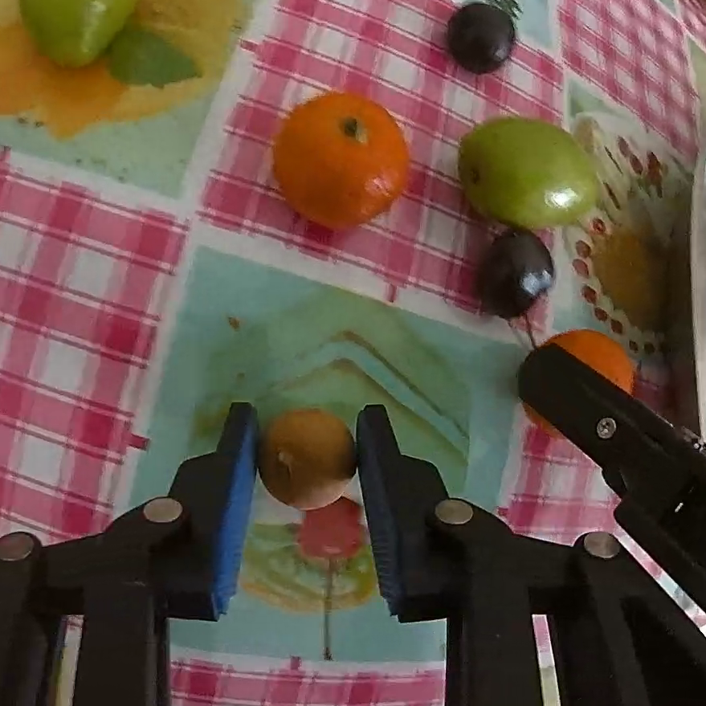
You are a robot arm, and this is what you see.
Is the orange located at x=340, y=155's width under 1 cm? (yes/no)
no
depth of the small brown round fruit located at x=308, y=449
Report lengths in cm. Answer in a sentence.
The depth is 11.1 cm.
